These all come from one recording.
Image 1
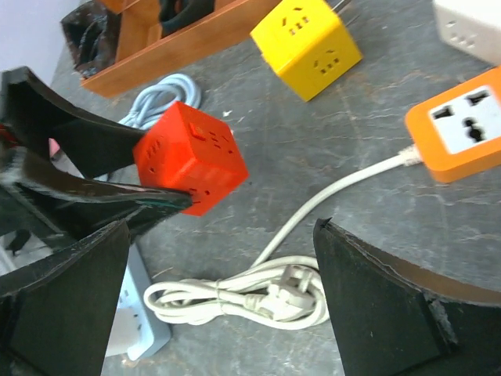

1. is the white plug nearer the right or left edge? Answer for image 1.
right
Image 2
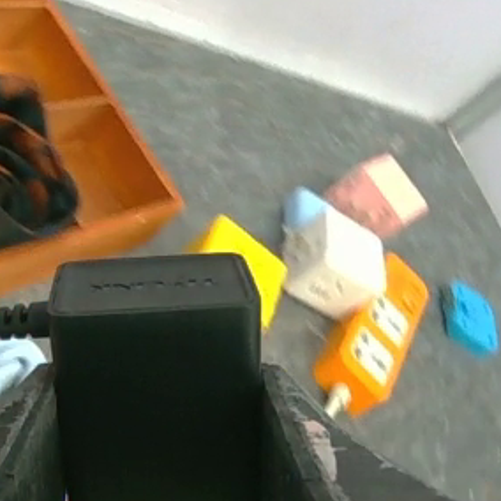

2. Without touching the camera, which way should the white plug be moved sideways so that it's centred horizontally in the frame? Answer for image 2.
left
